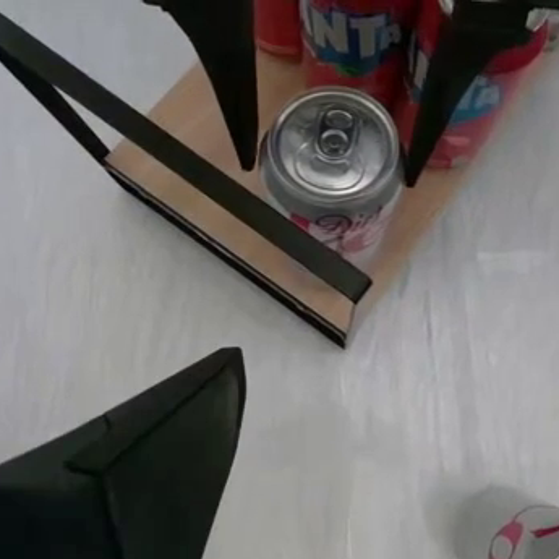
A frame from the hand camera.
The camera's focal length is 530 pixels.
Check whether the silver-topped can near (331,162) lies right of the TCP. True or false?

false

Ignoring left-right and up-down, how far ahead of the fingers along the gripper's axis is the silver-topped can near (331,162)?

Looks like 13.2cm.

